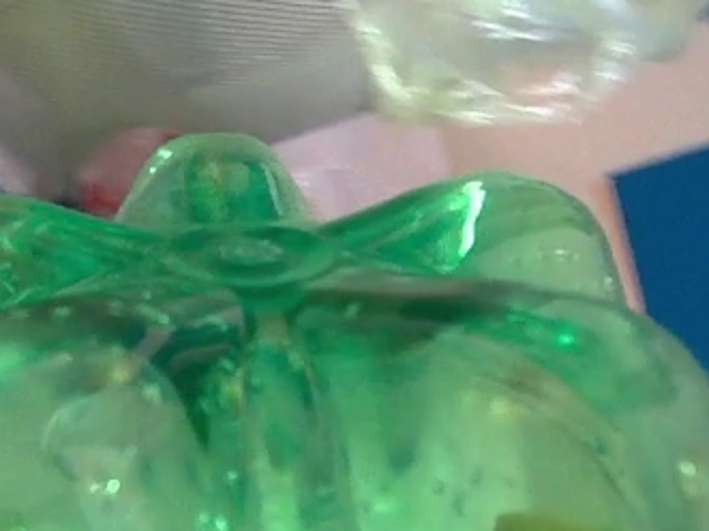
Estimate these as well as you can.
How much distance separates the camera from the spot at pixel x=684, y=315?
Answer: 806 mm
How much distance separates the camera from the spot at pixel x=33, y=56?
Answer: 357 mm
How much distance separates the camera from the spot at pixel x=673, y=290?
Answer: 813 mm
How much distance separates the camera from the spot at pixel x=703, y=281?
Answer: 801 mm
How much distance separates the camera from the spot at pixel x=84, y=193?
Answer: 342 mm
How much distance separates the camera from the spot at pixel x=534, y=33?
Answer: 291 mm
